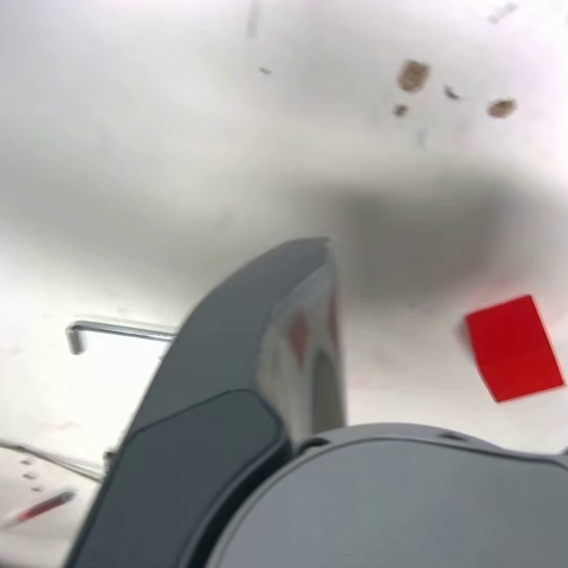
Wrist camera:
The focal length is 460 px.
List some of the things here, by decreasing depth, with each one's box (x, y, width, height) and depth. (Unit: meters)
red pen: [2, 490, 75, 39], 0.488 m
red square block: [465, 296, 99, 106], 0.246 m

